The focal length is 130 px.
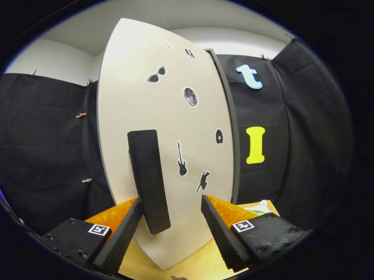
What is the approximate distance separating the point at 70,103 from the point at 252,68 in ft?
5.66

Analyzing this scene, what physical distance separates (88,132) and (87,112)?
22.5 cm

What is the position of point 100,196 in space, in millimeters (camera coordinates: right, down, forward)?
(-769, 596, 848)

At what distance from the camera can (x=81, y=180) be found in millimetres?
753

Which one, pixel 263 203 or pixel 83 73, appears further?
pixel 83 73

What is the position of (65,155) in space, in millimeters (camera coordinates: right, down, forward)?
(-949, 133, 659)

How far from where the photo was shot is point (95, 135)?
918 mm

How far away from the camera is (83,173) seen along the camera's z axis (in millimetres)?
793

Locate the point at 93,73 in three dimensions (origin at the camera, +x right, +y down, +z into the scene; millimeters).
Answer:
(-1253, -1116, 1199)

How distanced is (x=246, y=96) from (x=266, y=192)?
955mm

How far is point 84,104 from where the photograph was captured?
36.21 inches

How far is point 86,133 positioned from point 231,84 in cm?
135.5

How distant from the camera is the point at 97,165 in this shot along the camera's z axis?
893 mm

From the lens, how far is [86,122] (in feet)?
2.98

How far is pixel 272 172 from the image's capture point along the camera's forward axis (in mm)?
874

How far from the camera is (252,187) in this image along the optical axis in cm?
89.0

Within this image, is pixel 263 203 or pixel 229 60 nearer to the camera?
pixel 263 203

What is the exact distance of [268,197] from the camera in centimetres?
86.8

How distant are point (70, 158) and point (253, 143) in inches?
57.98

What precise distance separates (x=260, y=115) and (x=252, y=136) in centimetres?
21.2
